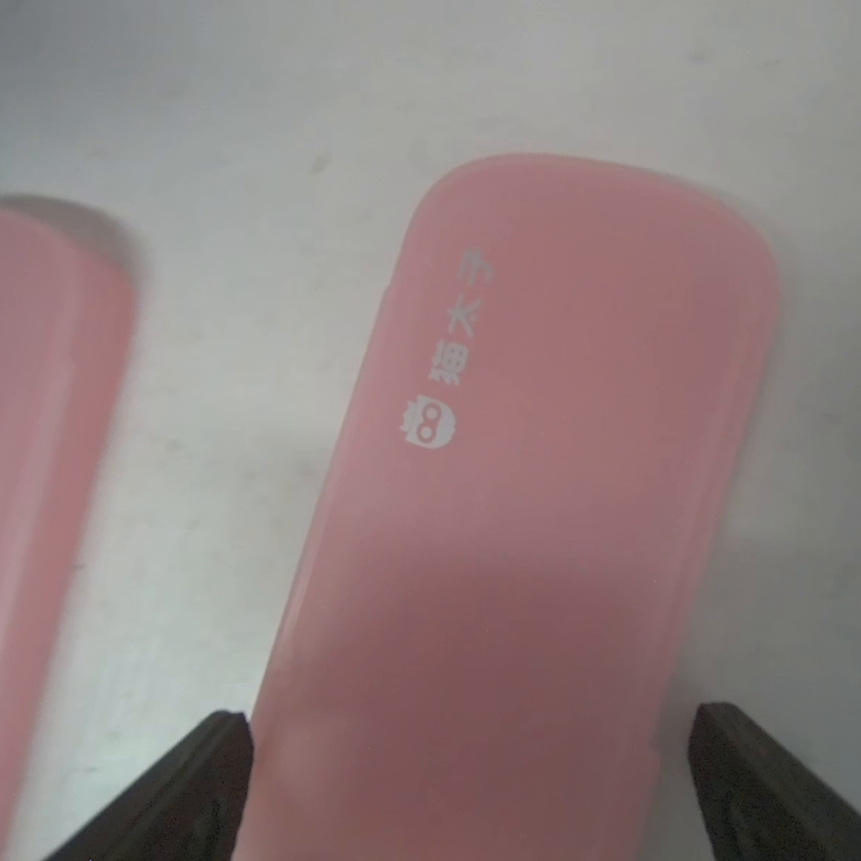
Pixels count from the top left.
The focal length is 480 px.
Operator: The case at (537, 448) — left of the gripper or not? True or false?
Robot: False.
Operator: In the wrist camera image, does the gripper need to move up or down to point straight at the case at (537, 448)?
Robot: In the camera picture, the jaws need to travel toward the case at (537, 448) by going up.
Operator: How far must you still advance to be level with the case at (537, 448)? Round it.
Robot: In the gripper's forward direction, the gap from the tips to the case at (537, 448) measures 1in.
